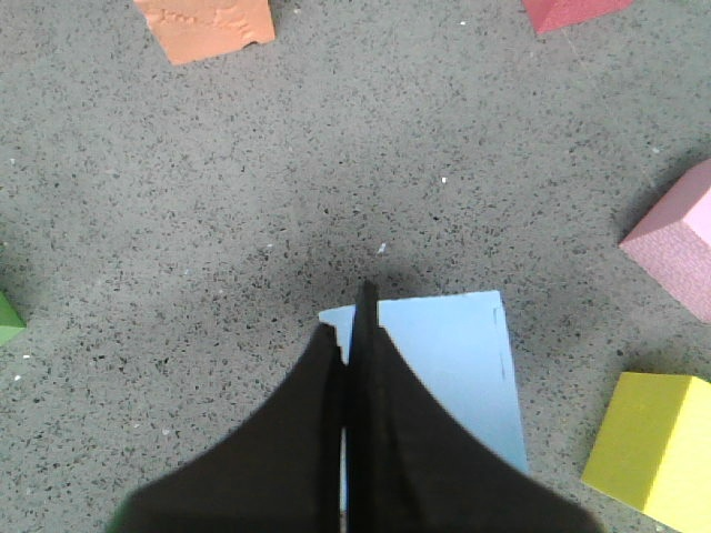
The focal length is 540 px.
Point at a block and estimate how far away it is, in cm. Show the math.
Location: (193, 30)
Edges: (152, 32), (273, 32)
Size in the image = 273 - 152 = 121 px
True size: about 6.6 cm
Distance = focal length * true size / size in the image = 540 * 6.6 / 121 = 29.5 cm
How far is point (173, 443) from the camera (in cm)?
27.6
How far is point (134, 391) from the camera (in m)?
0.28
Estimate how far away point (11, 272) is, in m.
0.29
